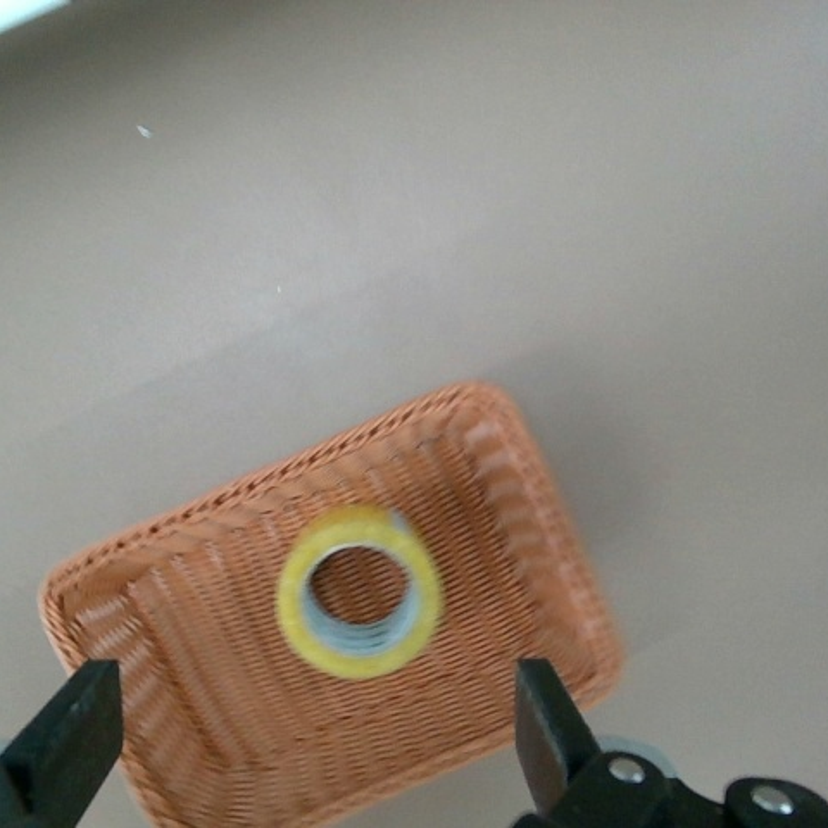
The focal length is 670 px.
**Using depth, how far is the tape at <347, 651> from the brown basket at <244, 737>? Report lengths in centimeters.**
12.8 cm.

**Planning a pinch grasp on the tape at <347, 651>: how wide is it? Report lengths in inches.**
4.4 in.

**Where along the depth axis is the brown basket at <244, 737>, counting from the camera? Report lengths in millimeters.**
512 mm.

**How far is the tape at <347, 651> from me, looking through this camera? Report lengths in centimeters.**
46.0 cm.

